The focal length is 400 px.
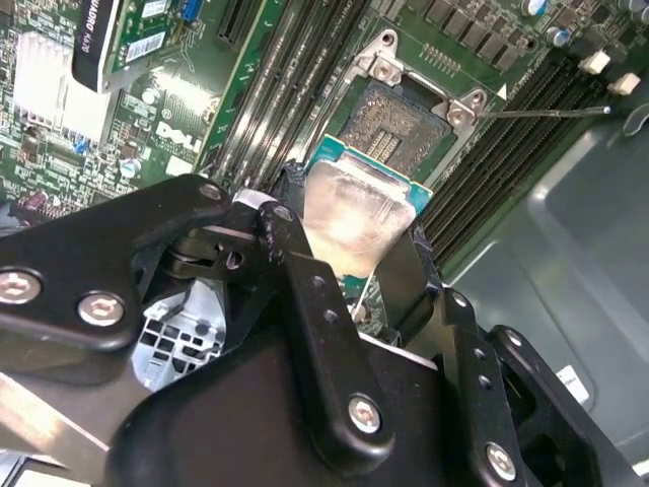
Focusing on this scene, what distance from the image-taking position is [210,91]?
207mm

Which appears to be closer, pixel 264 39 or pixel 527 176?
pixel 264 39

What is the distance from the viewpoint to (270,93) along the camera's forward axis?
20.5 cm

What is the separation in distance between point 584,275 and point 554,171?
0.071 m

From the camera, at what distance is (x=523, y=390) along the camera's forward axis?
10.0 centimetres

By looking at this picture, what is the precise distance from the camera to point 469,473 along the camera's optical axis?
6.3 centimetres

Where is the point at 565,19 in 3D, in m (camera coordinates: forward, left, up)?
(0.184, -0.112, 0.103)

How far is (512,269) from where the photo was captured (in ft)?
0.741

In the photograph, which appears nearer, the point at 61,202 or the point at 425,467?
the point at 425,467

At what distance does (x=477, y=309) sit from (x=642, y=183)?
10.4 centimetres

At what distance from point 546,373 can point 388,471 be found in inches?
2.43

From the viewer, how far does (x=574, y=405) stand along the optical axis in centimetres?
9.5

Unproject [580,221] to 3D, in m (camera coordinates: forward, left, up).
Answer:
(0.201, -0.130, 0.010)

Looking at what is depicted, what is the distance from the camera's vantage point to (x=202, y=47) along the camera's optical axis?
0.195m

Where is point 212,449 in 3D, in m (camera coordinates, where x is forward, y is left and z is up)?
(0.053, 0.015, -0.028)

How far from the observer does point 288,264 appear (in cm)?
8.9

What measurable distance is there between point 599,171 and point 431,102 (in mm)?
93

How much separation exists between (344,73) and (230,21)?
5.8 centimetres

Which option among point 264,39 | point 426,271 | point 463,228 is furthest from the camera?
point 463,228

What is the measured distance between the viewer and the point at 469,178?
9.05 inches

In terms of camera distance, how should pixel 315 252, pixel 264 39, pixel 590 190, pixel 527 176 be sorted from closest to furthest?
pixel 315 252
pixel 264 39
pixel 590 190
pixel 527 176

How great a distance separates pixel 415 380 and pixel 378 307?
21.1 centimetres

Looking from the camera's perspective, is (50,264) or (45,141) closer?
(50,264)
